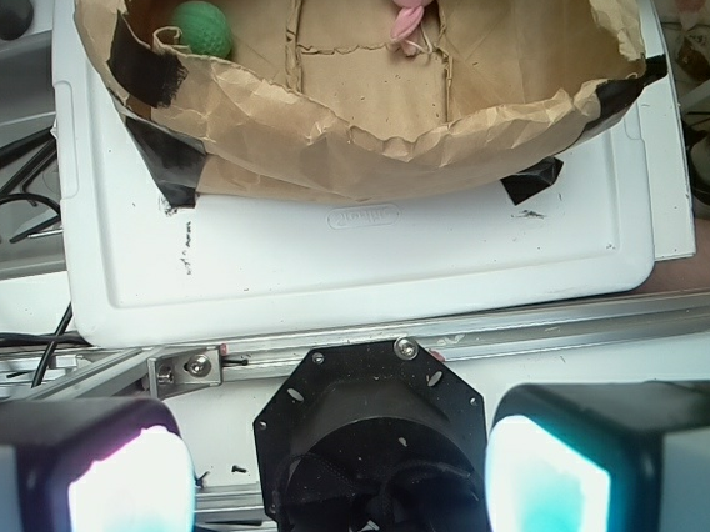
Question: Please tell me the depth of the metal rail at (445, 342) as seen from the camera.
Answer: Approx. 27.5 cm

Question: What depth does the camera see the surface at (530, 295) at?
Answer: Approx. 28.0 cm

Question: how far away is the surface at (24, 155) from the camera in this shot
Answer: Approx. 27.8 cm

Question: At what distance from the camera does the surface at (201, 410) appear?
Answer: Approx. 26.9 cm

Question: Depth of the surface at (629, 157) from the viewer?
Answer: Approx. 29.2 cm

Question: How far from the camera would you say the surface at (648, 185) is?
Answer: Approx. 29.1 cm

